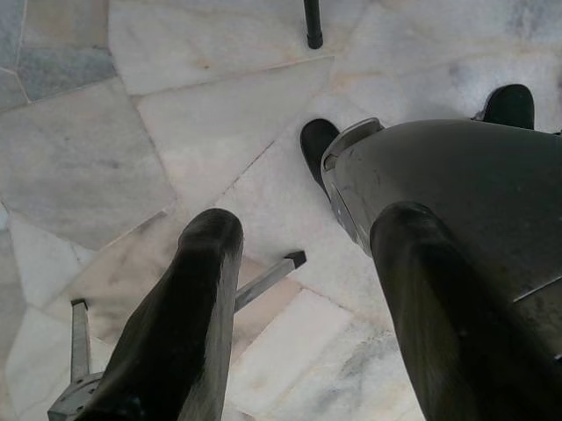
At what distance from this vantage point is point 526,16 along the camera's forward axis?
0.522 meters

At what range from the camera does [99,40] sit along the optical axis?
1.805 ft

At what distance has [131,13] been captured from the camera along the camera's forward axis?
540mm

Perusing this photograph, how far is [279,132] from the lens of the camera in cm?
56.9

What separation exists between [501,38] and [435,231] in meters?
0.603

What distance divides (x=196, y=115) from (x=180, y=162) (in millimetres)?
82

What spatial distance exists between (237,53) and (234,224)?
51.7cm

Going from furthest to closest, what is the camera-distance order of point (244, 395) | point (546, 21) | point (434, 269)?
point (244, 395) → point (546, 21) → point (434, 269)

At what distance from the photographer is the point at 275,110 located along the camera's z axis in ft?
1.846

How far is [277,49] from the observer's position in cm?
54.4

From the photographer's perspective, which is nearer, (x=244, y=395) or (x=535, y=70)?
(x=535, y=70)

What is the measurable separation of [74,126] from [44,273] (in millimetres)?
273

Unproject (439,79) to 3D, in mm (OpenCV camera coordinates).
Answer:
(244, -209, 546)

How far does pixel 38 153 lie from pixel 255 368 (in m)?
0.539

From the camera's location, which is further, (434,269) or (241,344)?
(241,344)

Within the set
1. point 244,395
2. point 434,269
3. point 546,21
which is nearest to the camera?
point 434,269

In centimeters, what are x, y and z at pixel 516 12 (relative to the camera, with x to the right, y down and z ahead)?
(34.9, -30.0, 52.2)

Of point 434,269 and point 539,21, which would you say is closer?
point 434,269

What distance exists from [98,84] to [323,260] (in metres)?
0.470

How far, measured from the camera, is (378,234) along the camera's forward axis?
99mm

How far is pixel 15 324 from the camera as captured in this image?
66.3 centimetres

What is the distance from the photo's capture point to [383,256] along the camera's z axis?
95 millimetres

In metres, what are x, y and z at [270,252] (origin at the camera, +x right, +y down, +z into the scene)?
(-0.021, 0.067, 0.612)
